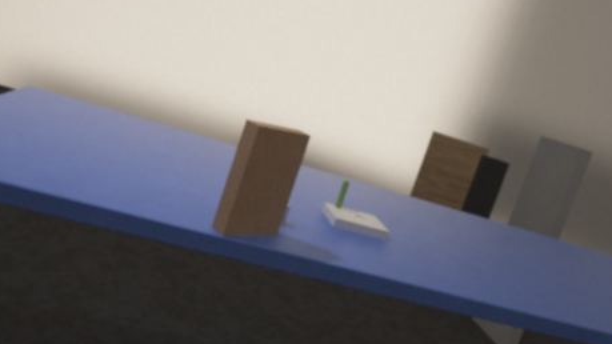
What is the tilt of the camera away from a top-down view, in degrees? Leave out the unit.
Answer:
79
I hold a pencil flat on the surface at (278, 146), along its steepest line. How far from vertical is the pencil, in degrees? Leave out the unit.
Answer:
0
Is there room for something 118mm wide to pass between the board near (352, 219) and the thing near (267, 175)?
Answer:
yes
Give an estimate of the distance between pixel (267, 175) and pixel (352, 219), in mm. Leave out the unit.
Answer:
307
